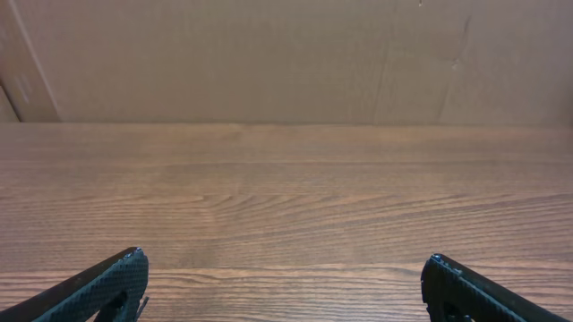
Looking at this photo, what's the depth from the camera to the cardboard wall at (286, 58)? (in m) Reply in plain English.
The z-distance from the camera to the cardboard wall at (286, 58) is 0.55 m.
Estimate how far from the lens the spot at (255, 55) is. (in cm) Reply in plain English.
The spot at (255, 55) is at a depth of 54 cm.
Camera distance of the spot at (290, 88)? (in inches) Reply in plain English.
From where the picture was taken, the spot at (290, 88) is about 23 in away.
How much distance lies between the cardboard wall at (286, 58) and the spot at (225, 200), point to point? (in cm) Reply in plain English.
The spot at (225, 200) lies at a distance from the cardboard wall at (286, 58) of about 31 cm.
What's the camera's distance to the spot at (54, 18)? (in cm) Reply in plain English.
The z-distance from the camera to the spot at (54, 18) is 50 cm.
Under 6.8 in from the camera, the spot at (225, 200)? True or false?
false
